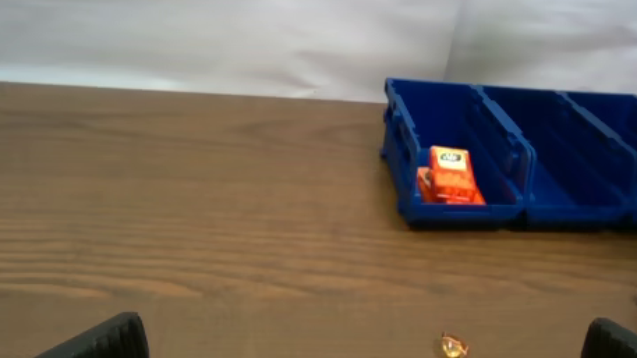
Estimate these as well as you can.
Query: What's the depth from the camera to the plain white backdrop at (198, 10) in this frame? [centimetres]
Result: 55.7cm.
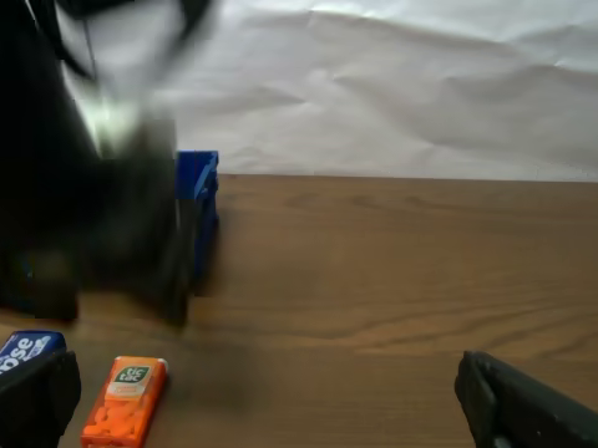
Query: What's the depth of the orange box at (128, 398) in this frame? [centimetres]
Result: 25.5cm.
